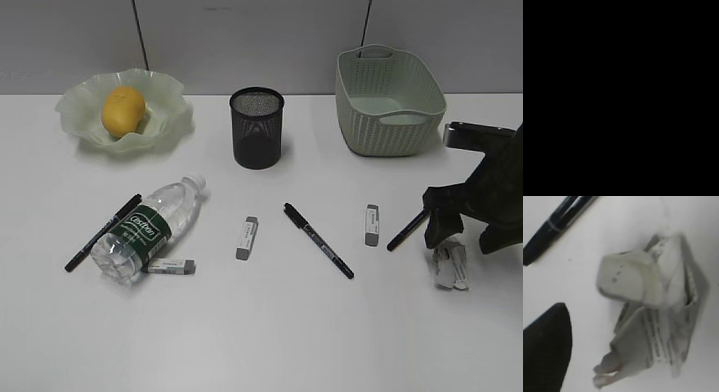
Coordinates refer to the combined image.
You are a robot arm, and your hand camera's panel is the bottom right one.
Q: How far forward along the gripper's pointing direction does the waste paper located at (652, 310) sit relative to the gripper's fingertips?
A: 0.006 m
